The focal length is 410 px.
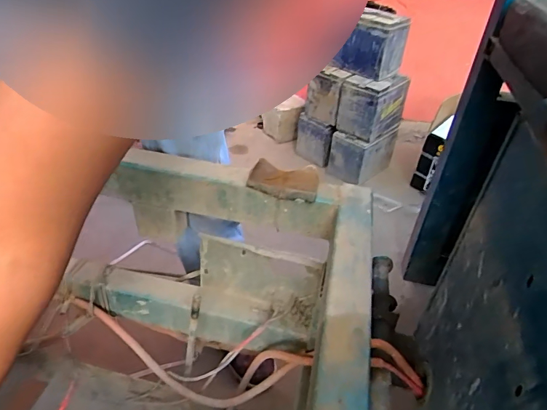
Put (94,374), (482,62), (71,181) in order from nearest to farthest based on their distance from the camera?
1. (71,181)
2. (482,62)
3. (94,374)

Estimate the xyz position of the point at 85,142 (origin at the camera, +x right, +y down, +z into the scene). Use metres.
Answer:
(-0.089, -0.030, 0.190)

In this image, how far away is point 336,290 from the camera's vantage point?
36.7 cm

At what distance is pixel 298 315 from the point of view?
0.539 meters

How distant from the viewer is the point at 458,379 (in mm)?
356

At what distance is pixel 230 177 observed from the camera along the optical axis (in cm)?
49.7

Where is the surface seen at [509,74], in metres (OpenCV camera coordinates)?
(0.222, -0.123, 0.387)

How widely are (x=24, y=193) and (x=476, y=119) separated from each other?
1.738 feet

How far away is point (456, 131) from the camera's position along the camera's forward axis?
0.558 m

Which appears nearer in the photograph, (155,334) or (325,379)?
(325,379)

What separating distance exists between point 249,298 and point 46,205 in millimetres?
387

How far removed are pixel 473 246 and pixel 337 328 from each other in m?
0.152

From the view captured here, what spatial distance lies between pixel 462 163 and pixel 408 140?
5.433 ft

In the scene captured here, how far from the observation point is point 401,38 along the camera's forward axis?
146.9 centimetres

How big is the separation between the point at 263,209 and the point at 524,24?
0.321m

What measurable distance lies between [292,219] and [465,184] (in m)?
0.259

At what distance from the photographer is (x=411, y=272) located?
2.198ft

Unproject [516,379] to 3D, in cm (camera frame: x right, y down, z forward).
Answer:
(15.6, 11.2, 26.8)

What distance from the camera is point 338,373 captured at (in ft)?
0.999

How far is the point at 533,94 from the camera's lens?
12.71 inches

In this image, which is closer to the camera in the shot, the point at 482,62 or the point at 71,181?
the point at 71,181

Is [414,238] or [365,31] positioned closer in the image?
[414,238]

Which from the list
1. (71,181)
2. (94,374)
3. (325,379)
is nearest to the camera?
(71,181)
